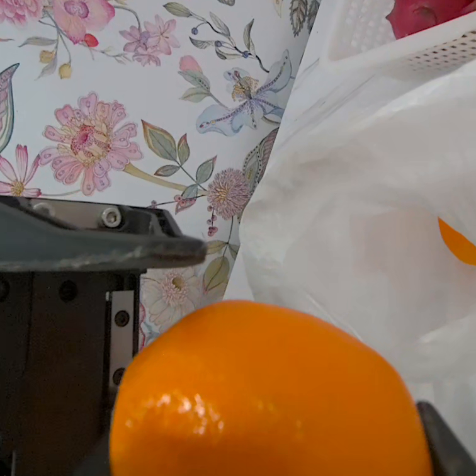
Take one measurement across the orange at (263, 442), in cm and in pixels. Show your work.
True span ≈ 5.7 cm
Edge pixels: (111, 442), (425, 442)
Span in pixels = 425 - 111 = 314 px
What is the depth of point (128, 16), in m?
0.71
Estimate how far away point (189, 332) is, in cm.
8.1
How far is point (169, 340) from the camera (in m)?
0.08
